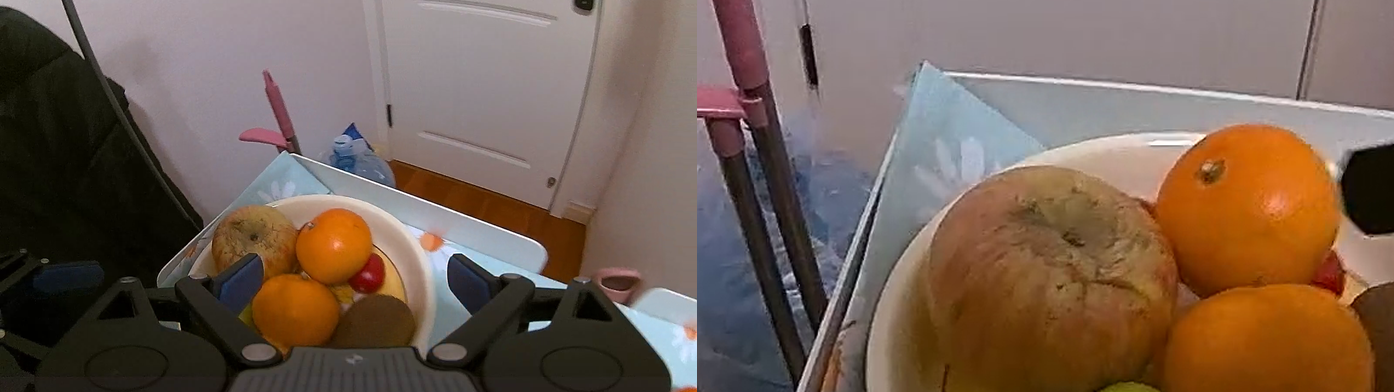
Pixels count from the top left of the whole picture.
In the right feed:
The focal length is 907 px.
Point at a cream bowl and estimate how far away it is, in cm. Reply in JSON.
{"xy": [904, 366], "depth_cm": 26.0}
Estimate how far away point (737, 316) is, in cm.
93.9
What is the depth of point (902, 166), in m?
0.30
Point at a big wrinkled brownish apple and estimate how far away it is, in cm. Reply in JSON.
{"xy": [1049, 287], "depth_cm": 23.0}
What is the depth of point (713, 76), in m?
1.21
